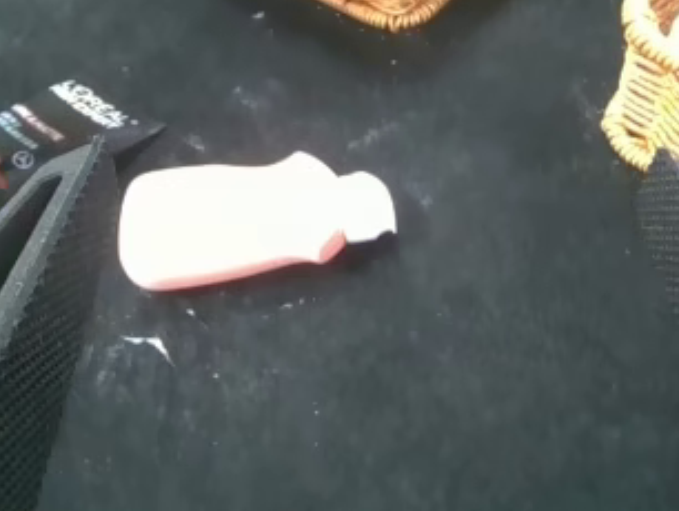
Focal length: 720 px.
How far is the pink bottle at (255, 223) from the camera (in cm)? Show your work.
Real size ≈ 4.6 cm
Edges: (247, 168), (262, 271)
Size in pixels = sqrt((262 - 247)^2 + (271 - 168)^2) = 104 px
Distance from the camera = focal length * real size / size in pixels = 720 * 4.6 / 104 = 31.8 cm
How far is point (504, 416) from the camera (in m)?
0.262
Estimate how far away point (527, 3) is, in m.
0.364
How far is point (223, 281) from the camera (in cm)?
31.8
